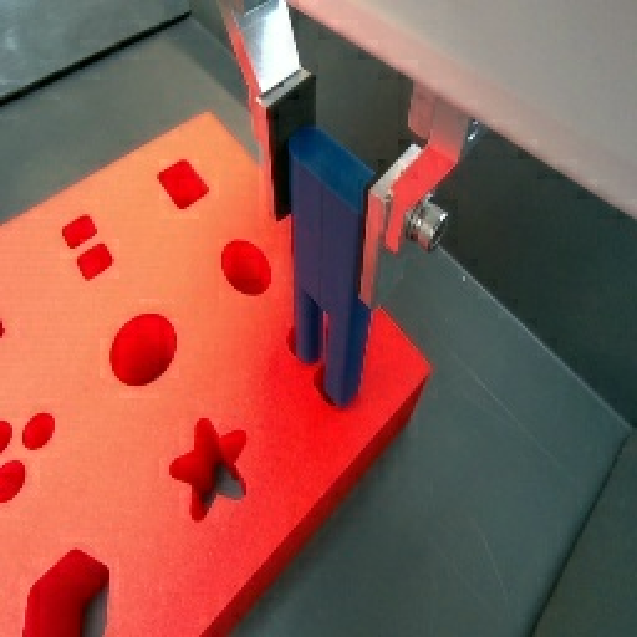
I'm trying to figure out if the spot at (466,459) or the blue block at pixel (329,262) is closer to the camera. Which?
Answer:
Looking at the spot at (466,459) and the blue block at pixel (329,262), the camera sits closer to the blue block at pixel (329,262).
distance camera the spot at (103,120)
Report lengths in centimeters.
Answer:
From where the picture was taken, the spot at (103,120) is about 37.5 centimeters away.
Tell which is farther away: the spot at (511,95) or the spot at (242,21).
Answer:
Of the spot at (511,95) and the spot at (242,21), the one farther from the camera is the spot at (242,21).
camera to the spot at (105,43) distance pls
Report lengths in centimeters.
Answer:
The camera sees the spot at (105,43) at a depth of 42.1 centimeters.
